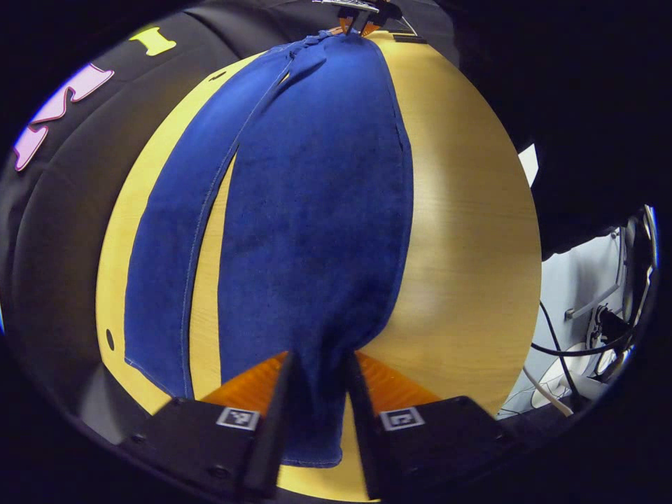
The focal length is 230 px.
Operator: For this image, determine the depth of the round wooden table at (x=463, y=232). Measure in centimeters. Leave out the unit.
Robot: 13.6
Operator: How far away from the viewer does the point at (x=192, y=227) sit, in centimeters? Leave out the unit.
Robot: 20.6
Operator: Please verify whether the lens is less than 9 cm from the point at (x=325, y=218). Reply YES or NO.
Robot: NO.
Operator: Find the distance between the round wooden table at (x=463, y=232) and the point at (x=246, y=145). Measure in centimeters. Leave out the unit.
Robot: 23.3
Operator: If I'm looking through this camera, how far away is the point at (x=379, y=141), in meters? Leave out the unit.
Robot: 0.166
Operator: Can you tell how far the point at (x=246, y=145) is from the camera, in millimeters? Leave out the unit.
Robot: 210
